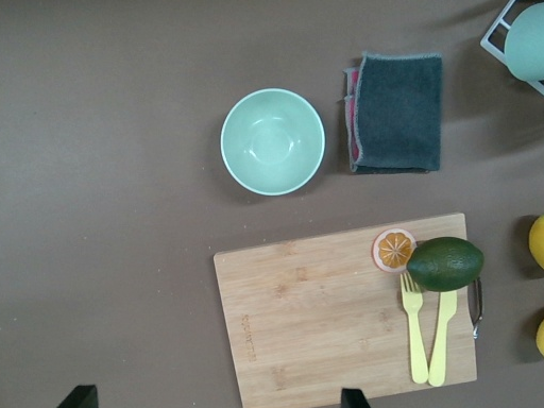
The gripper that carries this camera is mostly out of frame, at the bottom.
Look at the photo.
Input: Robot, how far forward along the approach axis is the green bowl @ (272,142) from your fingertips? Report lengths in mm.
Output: Approximately 369 mm.
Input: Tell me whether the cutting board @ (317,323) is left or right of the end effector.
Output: Right.
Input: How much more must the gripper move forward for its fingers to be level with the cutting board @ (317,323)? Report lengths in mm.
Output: Approximately 382 mm.
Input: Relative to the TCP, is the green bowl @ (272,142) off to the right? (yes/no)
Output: Yes.
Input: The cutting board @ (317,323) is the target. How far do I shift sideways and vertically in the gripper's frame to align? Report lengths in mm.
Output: Right: 105 mm / down: 86 mm.
